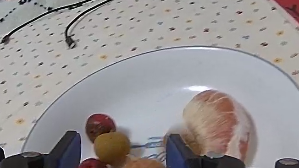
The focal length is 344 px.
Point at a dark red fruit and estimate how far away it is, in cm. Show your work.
Pixel: (100, 126)
Edge pixels: (86, 132), (111, 118)
Size in pixels = √((111 − 86)² + (132 − 118)²) = 29 px
Real size ≈ 2.3 cm
Depth = focal length × real size ÷ size in pixels = 344 × 2.3 ÷ 29 = 27.3 cm
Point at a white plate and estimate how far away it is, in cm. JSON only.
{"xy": [204, 55], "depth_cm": 29.1}
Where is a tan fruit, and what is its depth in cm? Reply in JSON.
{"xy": [112, 147], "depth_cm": 24.4}
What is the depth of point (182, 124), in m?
0.270
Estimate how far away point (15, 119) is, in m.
0.352
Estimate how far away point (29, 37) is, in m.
0.539
